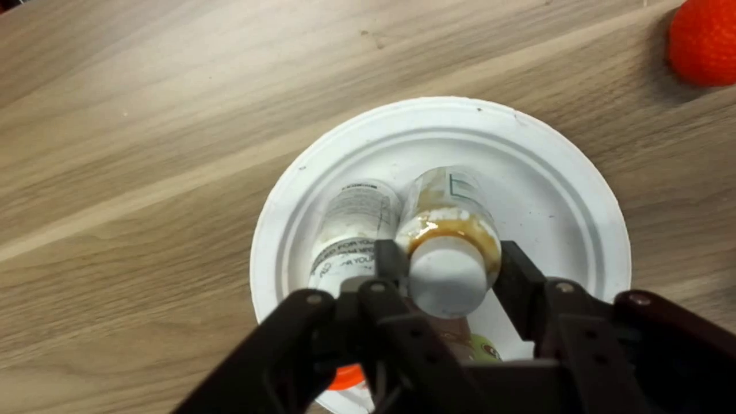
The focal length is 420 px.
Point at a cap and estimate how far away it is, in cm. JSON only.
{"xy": [448, 282], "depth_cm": 15.2}
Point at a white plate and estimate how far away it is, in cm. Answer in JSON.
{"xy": [555, 211], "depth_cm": 24.1}
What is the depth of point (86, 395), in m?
0.32
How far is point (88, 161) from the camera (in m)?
0.26
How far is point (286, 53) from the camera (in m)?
0.23
